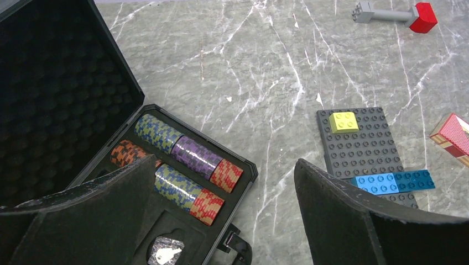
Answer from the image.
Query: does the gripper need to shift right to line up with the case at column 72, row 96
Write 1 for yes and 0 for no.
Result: 0
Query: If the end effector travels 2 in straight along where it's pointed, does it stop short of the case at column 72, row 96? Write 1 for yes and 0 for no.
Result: 1
